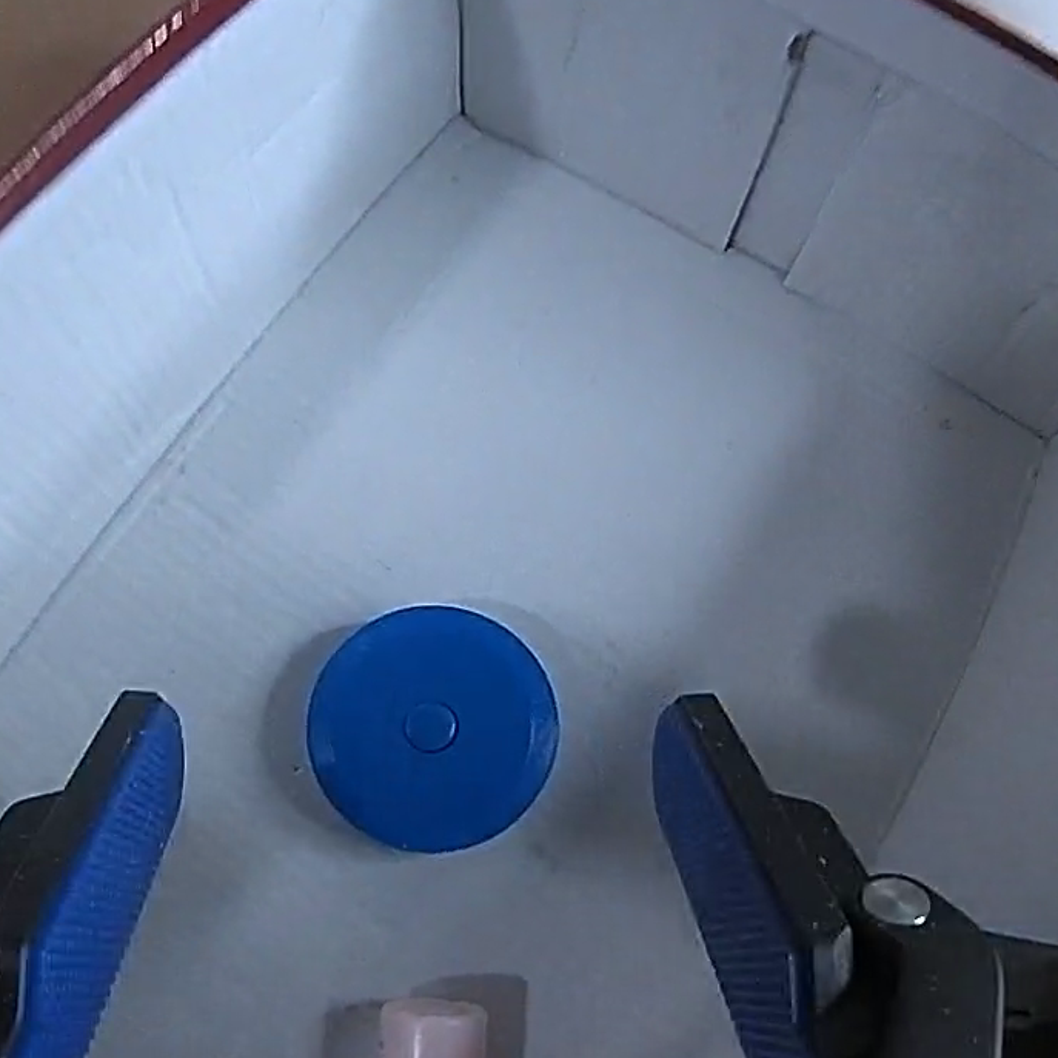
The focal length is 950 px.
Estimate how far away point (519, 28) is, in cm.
20.8
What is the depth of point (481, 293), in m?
0.232
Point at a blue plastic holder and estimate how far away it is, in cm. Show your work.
Position in the image: (430, 712)
Edge pixels: (307, 729), (558, 729)
Size in the image = 558 - 307 = 251 px
Actual size ≈ 4.9 cm
Depth = focal length · actual size / size in the image = 950 · 4.9 / 251 = 18.5 cm
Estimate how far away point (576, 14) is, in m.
0.195
